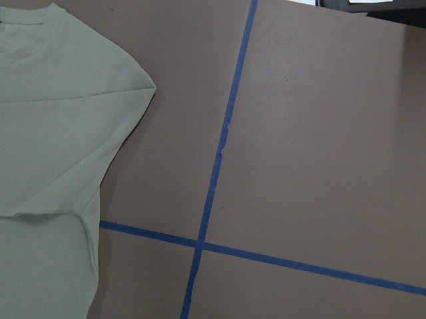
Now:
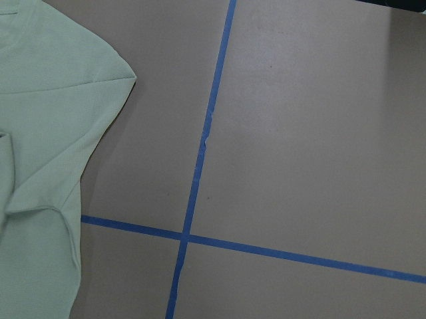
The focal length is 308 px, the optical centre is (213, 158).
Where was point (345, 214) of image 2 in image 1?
[357, 227]
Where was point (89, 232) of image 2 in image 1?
[107, 237]
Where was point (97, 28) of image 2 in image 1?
[119, 40]
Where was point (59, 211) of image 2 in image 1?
[79, 216]
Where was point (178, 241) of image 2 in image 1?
[193, 248]
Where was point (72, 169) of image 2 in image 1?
[93, 175]
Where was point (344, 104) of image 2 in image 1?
[358, 118]
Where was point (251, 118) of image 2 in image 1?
[266, 130]
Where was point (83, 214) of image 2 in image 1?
[102, 220]
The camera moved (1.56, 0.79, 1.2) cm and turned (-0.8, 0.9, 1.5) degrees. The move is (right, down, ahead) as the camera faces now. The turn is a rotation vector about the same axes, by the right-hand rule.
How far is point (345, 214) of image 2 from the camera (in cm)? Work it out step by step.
In image 1: (357, 227)
Lens distortion: small
Without the rotation = (357, 227) rotated by (0.8, -0.9, -1.5) degrees = (352, 218)
Disparity in x = 352 − 345 = 7 px, too small to triangulate
Depth ≈ 42.6 cm
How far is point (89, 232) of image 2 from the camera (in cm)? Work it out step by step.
In image 1: (107, 237)
Lens distortion: small
Without the rotation = (107, 237) rotated by (0.8, -0.9, -1.5) degrees = (104, 236)
Disparity in x = 104 − 89 = 15 px
Pixels from centre = 104 − 213 = -109 px
Depth = (focal length × move right − pixels from centre × move ahead) ÷ disparity = (308 × 1.56 − (-109) × 1.2) ÷ 15 = (480.48 − (-130.8)) ÷ 15 = 611.28 ÷ 15 = 40.8 cm
